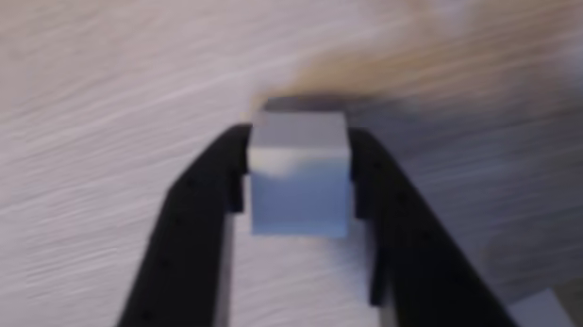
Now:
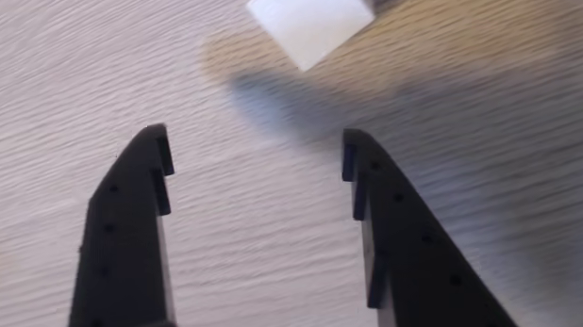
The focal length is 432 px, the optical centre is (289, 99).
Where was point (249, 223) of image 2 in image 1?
out of view
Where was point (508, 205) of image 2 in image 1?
out of view
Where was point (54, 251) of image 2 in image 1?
out of view
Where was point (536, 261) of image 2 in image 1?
out of view
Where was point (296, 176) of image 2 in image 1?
out of view
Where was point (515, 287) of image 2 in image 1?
out of view
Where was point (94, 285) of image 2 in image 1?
on the gripper
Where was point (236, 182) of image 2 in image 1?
out of view
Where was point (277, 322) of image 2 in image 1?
out of view
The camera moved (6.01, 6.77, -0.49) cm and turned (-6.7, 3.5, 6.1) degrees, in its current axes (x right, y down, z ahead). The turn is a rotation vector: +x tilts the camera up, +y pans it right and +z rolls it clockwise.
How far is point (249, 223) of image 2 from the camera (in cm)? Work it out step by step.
Same point in image 1: out of view, so can't triangulate
Depth ≈ 16.3 cm
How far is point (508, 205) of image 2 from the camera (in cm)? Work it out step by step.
Same point in image 1: out of view, so can't triangulate
Depth ≈ 14.9 cm
